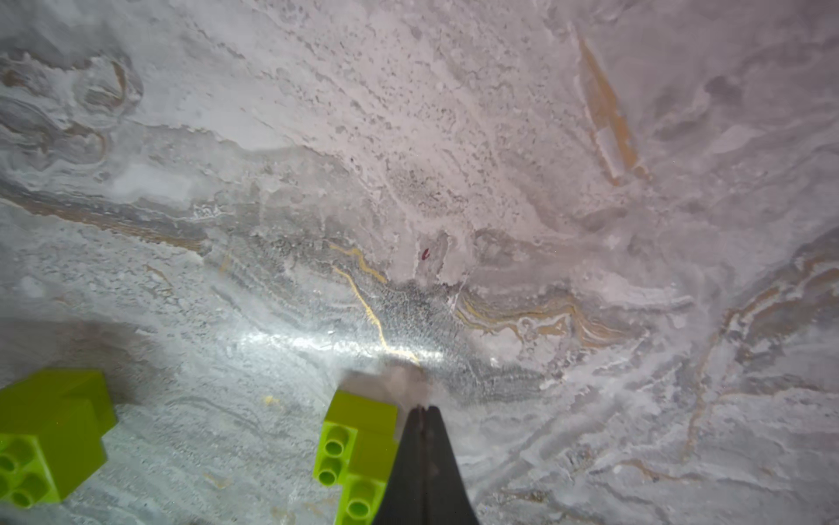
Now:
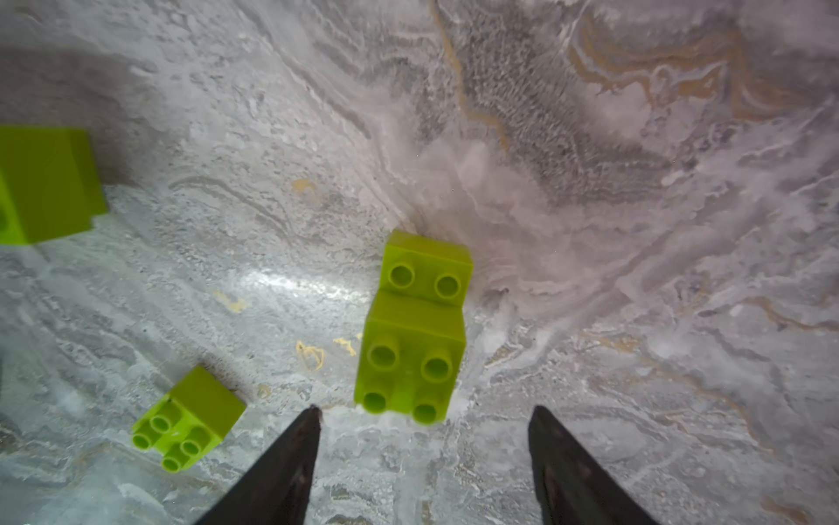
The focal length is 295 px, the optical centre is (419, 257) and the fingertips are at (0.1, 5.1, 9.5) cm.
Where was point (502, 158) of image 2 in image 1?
[418, 377]
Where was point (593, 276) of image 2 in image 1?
[501, 451]
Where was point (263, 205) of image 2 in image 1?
[239, 413]
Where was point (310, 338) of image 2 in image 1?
[283, 504]
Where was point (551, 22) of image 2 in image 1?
[440, 295]
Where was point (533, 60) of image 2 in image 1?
[431, 317]
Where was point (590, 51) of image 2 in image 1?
[470, 311]
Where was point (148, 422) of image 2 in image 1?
out of view
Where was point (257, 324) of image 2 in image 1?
[238, 496]
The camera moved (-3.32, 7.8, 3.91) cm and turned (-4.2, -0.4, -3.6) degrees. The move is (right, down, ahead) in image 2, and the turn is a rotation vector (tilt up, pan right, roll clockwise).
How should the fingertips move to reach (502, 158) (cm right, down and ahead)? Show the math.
Match in image 1: (418, 377)
Lens distortion: small, but non-square pixels can throw off triangulation
Depth by eye ~ 11.0 cm
Right of the camera ~ 3.1 cm
Down from the camera ~ -3.4 cm
From the fingertips = (right, down, depth) - fingertips = (3.1, -3.4, 11.0) - (0.1, 5.1, 9.5) = (3.0, -8.5, 1.5) cm
Between the fingers? no
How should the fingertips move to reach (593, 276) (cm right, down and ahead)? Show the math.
Match in image 1: (501, 451)
Lens distortion: small, but non-square pixels can throw off triangulation
Depth by eye ~ 12.2 cm
Right of the camera = (x - centre x) * depth / focal length = (593 - 419) * 12.2 / 295 = 7.2 cm
Down from the camera = (y - centre y) * depth / focal length = (276 - 257) * 12.2 / 295 = 0.8 cm
From the fingertips = (right, down, depth) - fingertips = (7.2, 0.8, 12.2) - (0.1, 5.1, 9.5) = (7.1, -4.3, 2.7) cm
Between the fingers? no
